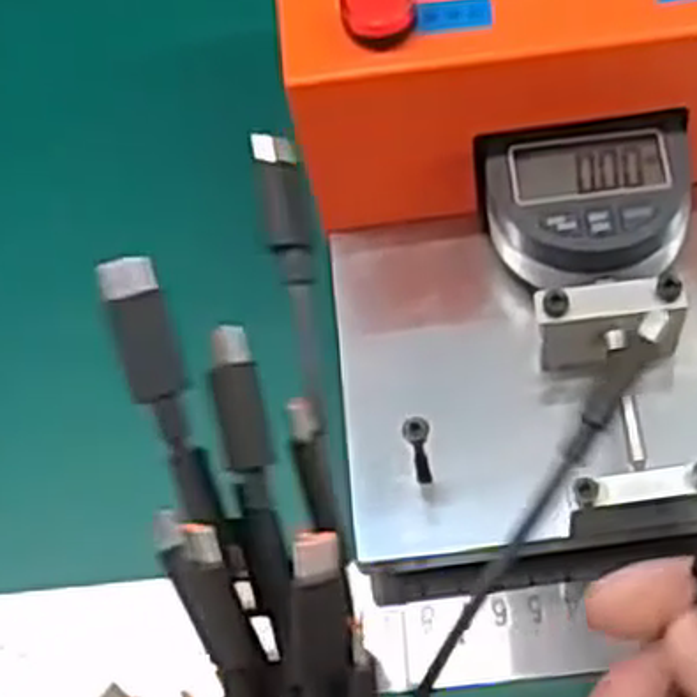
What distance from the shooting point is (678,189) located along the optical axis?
0.331 metres

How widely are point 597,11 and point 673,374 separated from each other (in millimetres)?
100

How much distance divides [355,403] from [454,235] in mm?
61

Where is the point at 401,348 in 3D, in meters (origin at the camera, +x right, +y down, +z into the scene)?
(0.015, 0.000, 0.351)

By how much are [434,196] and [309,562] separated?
0.532 ft

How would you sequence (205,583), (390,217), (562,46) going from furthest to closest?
(390,217) → (562,46) → (205,583)

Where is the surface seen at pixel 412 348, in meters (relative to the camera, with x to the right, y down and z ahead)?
(0.018, 0.000, 0.351)

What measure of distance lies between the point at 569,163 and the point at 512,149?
0.052ft

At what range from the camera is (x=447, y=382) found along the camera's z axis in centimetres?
34.5

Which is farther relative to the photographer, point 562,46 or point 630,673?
point 562,46

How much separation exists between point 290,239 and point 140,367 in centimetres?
5.0

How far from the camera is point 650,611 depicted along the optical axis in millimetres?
278

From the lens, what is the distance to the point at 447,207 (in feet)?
1.186

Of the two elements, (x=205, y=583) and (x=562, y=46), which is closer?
(x=205, y=583)

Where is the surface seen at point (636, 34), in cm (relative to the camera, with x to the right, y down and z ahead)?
(7.4, -8.0, 31.6)

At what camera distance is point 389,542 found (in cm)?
32.4

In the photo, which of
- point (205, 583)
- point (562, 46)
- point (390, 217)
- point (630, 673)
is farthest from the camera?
point (390, 217)

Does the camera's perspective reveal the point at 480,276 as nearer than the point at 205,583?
No

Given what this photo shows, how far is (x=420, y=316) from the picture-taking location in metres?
0.356

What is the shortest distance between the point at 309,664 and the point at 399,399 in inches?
4.94

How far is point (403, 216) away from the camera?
0.362 m

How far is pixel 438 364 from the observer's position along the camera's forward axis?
348 mm

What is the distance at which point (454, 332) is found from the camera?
0.353 m
